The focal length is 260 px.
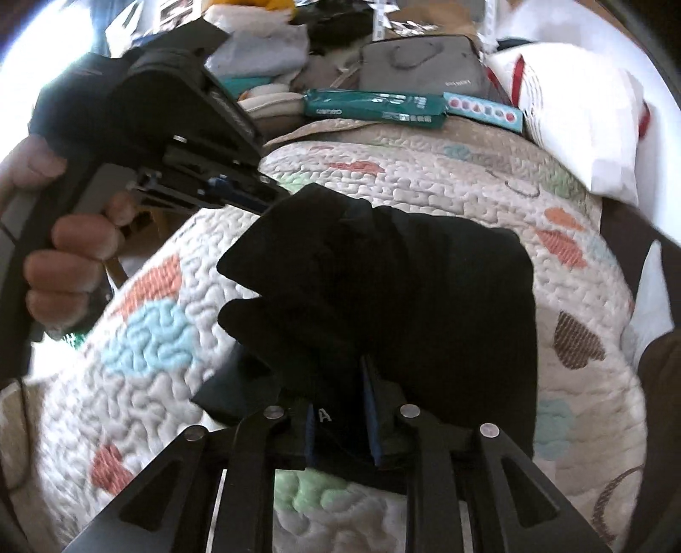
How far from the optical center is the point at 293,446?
0.07 meters

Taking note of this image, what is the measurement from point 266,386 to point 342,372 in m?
0.05

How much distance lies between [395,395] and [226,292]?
0.16m

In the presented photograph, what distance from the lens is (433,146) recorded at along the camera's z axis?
46.2 centimetres

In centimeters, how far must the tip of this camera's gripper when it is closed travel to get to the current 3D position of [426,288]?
6.1

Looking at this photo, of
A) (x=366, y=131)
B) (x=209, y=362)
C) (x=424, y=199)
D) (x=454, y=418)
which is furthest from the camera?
(x=366, y=131)

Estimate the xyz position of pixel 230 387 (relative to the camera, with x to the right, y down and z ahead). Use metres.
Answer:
(-0.060, 0.053, 0.132)

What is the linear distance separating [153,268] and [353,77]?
31.84 inches

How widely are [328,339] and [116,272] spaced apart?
0.89 m

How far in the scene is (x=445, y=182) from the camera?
34.9 centimetres

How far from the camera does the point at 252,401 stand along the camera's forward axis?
4.89 inches

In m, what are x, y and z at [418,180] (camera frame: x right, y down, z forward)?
(0.117, -0.161, 0.341)

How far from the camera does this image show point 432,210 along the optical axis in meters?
0.30

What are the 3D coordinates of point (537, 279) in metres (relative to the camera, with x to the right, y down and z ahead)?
(0.212, -0.014, 0.218)

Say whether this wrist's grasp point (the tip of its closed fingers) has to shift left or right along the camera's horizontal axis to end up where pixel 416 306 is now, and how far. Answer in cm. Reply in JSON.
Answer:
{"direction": "right", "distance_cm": 4.0}

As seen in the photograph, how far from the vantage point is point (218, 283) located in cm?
20.4

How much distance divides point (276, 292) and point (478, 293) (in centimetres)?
10.8

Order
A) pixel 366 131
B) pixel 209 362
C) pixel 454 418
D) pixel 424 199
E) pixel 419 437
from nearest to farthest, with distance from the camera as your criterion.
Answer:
pixel 419 437, pixel 454 418, pixel 209 362, pixel 424 199, pixel 366 131

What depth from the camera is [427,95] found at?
475 mm

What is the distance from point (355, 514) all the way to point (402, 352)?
8.9 centimetres

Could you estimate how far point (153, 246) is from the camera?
81.1 cm

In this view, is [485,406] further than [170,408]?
No

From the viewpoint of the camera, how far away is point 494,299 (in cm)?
13.1

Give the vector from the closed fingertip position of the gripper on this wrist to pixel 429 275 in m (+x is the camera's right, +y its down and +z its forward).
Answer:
(0.050, -0.046, 0.010)

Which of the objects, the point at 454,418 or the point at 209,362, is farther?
the point at 209,362

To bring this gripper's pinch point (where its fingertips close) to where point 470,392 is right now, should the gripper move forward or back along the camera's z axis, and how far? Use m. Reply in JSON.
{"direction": "back", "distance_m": 0.020}
